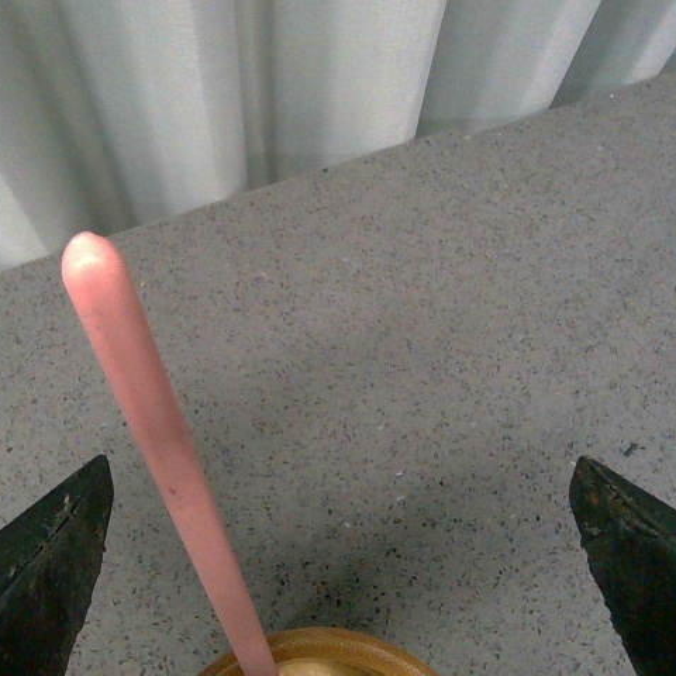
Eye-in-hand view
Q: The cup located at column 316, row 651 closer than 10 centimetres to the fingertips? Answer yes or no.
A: Yes
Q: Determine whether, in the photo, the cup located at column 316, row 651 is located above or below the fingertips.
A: Below
